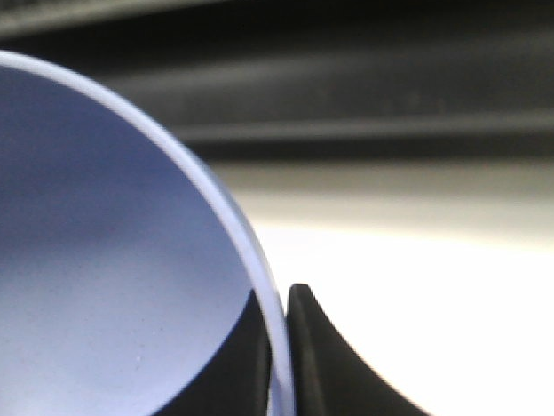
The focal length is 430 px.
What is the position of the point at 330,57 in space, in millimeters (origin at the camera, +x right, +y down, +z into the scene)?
(37, -103, 295)

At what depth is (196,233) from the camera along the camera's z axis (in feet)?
0.47

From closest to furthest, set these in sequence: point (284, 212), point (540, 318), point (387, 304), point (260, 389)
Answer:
point (260, 389) < point (540, 318) < point (387, 304) < point (284, 212)

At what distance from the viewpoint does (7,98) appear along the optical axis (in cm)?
12.3

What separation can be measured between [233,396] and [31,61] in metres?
0.10

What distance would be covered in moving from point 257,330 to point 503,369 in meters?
0.31

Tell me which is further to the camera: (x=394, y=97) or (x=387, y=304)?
(x=387, y=304)

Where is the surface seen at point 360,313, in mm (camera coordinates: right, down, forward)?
(70, 88, 365)

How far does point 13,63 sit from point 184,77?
234 millimetres

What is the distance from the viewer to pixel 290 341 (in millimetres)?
91

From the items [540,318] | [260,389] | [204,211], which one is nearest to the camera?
[260,389]

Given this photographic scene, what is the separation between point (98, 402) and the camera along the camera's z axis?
0.504ft

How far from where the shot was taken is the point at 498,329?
325 millimetres

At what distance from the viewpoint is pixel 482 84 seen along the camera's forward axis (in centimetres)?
27.8

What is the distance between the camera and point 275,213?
1.273 feet

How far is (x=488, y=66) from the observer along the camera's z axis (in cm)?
27.4

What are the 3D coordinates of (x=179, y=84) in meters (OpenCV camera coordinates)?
(-0.076, -0.096, 0.339)

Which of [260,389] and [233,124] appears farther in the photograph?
[233,124]

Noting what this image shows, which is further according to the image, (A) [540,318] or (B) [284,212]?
(B) [284,212]

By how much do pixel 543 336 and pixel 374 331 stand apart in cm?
12.1

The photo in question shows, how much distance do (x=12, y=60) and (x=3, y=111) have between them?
0.02 m

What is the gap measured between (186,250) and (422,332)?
0.26 m

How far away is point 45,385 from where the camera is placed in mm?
154
